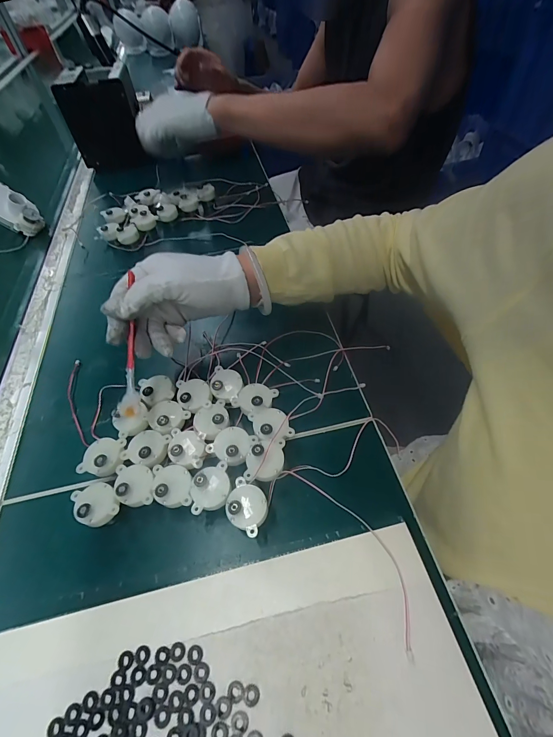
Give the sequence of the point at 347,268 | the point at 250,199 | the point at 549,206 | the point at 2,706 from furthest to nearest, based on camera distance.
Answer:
the point at 250,199, the point at 347,268, the point at 2,706, the point at 549,206

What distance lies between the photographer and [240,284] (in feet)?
1.006

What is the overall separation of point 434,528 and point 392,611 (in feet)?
0.272

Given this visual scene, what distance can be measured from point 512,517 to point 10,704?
34.4 centimetres

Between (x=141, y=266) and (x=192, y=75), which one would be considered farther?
(x=192, y=75)

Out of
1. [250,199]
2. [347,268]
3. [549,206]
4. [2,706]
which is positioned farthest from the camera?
[250,199]

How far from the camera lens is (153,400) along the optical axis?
32.3 cm

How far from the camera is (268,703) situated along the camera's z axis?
211 mm

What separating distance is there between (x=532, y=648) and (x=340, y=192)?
90.6cm

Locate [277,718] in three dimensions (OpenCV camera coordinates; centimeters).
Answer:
(0.1, 21.7, 20.7)

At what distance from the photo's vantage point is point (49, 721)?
212mm

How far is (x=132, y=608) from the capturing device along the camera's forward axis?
245mm

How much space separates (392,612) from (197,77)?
0.834 metres

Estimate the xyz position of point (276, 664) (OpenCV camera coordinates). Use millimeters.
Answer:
(0, 197, 222)

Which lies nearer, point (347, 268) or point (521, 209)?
point (521, 209)

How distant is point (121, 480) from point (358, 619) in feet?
0.686

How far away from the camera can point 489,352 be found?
0.232m

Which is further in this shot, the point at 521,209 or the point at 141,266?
the point at 141,266

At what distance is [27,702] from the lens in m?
0.219

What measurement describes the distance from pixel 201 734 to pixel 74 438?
0.834 ft

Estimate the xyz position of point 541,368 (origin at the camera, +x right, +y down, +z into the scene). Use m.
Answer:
(0.154, 0.000, 0.194)

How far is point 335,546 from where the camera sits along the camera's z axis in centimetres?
26.2

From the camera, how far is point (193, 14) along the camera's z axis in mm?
1074
